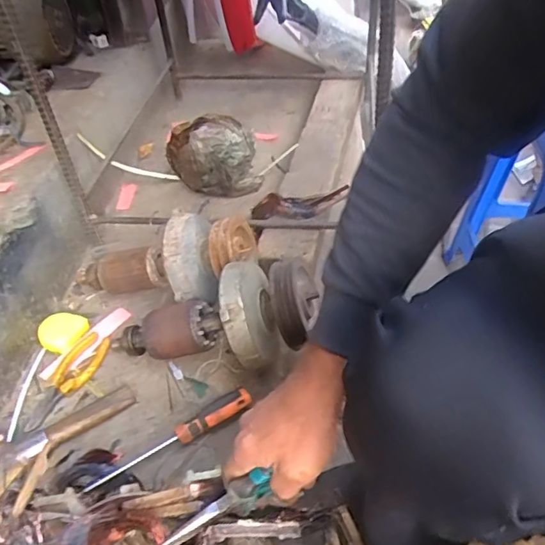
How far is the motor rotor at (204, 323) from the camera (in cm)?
70.1
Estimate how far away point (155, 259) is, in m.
0.751
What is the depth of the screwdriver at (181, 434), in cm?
65.1
